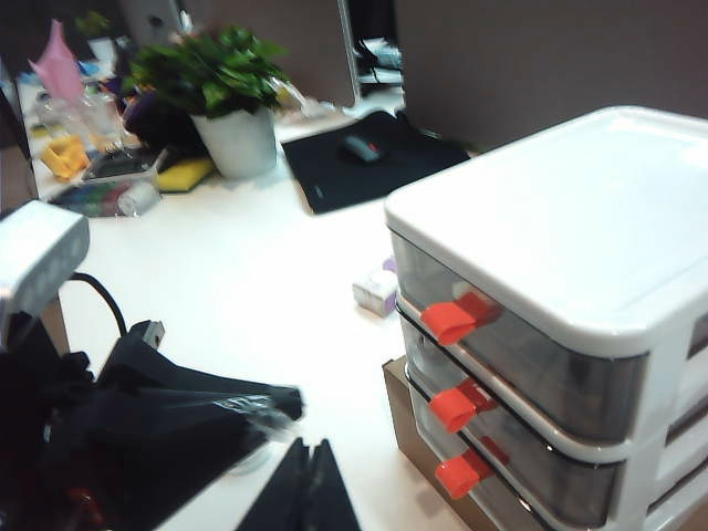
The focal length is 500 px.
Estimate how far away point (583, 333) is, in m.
0.152
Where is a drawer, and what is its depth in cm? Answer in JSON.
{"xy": [586, 393], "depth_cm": 16.6}
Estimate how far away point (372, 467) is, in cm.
40.6
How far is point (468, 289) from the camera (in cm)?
19.4
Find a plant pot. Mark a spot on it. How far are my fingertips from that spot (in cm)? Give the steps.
Where the fingertips would meet: at (313, 459), depth: about 9.6 cm
Plant pot: at (239, 138), depth: about 93.4 cm
Ahead = object depth - fingertip depth = 93.4 - 9.6 = 83.8 cm
Right of the fingertips: about -21.5 cm
Down from the fingertips: about -26.9 cm
Total distance = sqrt(ahead^2 + right^2 + down^2) = sqrt(83.8^2 + (-21.5)^2 + (-26.9)^2) = 90.6 cm
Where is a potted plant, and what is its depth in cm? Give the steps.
Location: (217, 77)
Opposite edges: (193, 120), (271, 43)
Apparent size = sqrt((271 - 193)^2 + (120 - 43)^2) = 110 px
Real size: about 19.9 cm
Depth = focal length * real size / apparent size = 500 * 19.9 / 110 = 90.5 cm
